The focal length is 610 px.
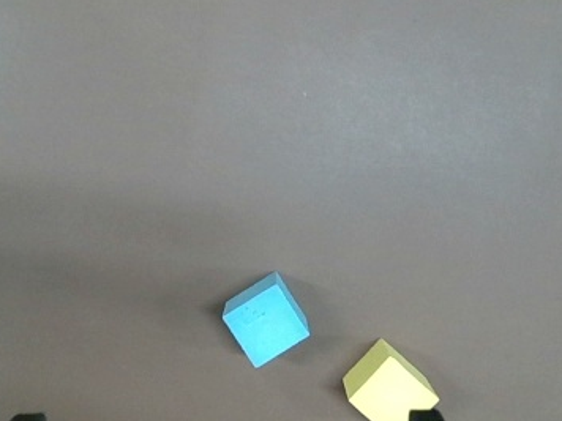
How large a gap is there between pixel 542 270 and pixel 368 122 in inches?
9.13

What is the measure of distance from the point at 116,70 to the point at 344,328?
34.8cm

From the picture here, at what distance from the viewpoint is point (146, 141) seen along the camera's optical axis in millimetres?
609

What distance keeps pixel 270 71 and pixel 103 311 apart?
0.976ft

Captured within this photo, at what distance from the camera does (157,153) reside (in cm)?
61.0

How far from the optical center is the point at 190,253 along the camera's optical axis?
0.621m

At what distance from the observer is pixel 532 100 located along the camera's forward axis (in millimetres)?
604

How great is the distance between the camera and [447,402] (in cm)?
63.6

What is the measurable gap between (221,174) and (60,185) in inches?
6.45

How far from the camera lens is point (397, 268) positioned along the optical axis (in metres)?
0.622

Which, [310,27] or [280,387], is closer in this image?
[310,27]

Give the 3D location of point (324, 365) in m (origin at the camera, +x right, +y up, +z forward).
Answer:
(0.044, -0.159, 0.633)

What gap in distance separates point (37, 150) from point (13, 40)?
4.42 inches

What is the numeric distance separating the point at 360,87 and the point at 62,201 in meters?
0.321

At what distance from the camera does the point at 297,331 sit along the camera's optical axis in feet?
1.873

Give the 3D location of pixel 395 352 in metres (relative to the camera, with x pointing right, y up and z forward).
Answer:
(0.114, -0.141, 0.614)

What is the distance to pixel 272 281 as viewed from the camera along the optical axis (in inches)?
23.22

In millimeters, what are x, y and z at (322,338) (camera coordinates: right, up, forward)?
(43, -131, 630)

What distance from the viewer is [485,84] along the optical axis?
23.71 inches
